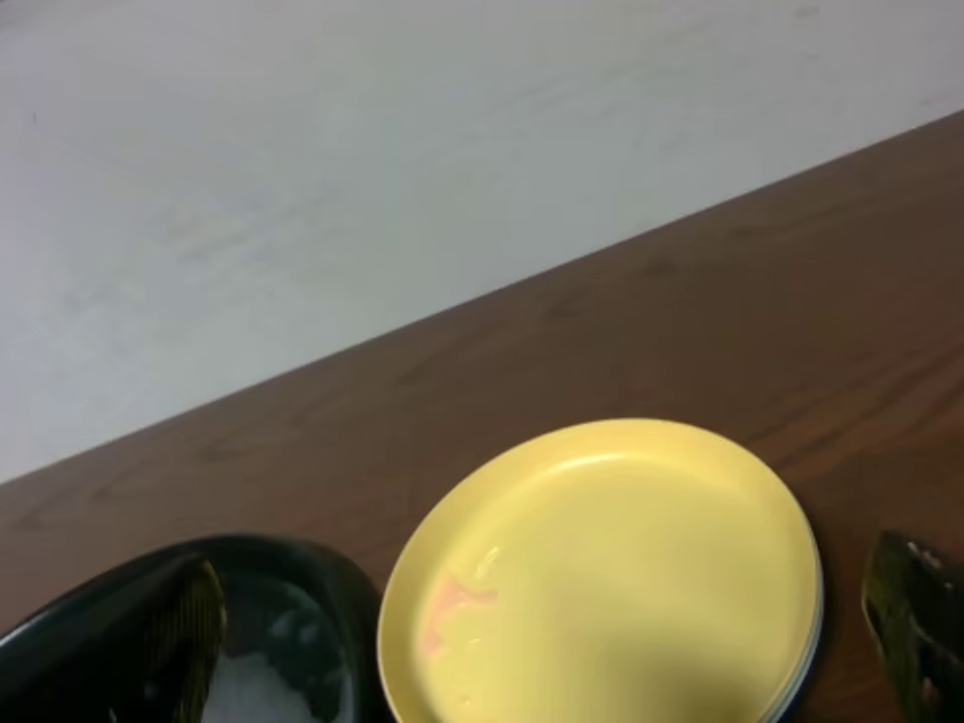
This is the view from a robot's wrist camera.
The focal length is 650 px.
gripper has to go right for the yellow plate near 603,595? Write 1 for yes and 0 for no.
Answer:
1
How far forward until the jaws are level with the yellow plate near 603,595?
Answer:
14.8 centimetres
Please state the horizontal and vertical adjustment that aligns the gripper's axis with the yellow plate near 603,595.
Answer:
right 3.4 centimetres / down 14.5 centimetres
